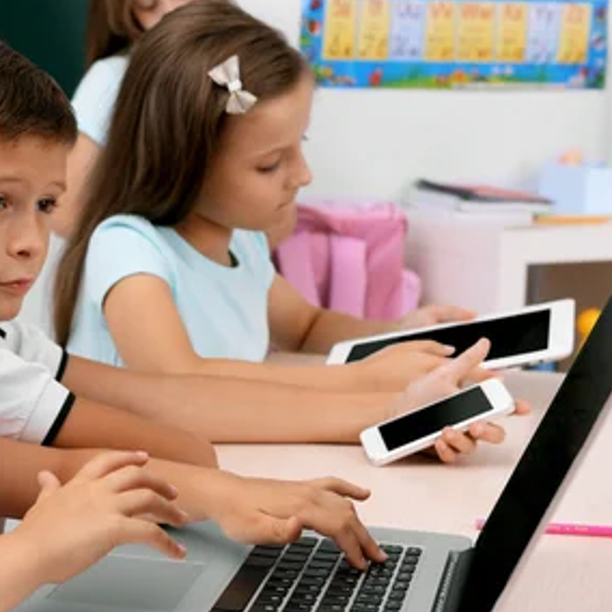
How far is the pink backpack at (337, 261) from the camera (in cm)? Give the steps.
Edges: (273, 259), (405, 259)
Real size across the view ≈ 25.2 cm
Size in pixels = 405 − 273 = 132 px
Focal length ≈ 1610 px
Depth = focal length × real size / size in pixels = 1610 × 25.2 / 132 = 307.4 cm
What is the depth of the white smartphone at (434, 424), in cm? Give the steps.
Edges: (364, 452), (509, 392)
Real size across the view ≈ 14.9 cm
Size in pixels = √((509 − 364)² + (452 − 392)²) = 157 px
Depth = focal length × real size / size in pixels = 1610 × 14.9 / 157 = 152.8 cm
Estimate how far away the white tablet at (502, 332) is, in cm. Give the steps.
Edges: (327, 363), (574, 316)
Real size across the view ≈ 26.8 cm
Size in pixels = √((574 − 327)² + (363 − 316)²) = 251 px
Depth = focal length × real size / size in pixels = 1610 × 26.8 / 251 = 171.9 cm
